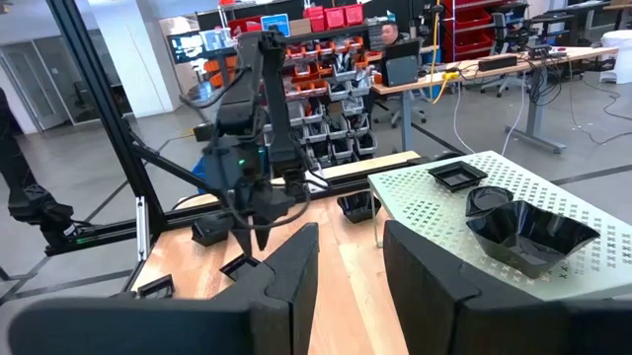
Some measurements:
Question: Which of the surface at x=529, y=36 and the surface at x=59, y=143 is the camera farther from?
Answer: The surface at x=59, y=143 is deeper.

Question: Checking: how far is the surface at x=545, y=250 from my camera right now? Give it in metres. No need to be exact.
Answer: It's about 0.3 metres away.

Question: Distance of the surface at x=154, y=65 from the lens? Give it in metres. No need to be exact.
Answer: Its depth is about 4.9 metres.

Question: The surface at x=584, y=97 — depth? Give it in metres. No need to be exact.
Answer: Estimated at 3.5 metres.

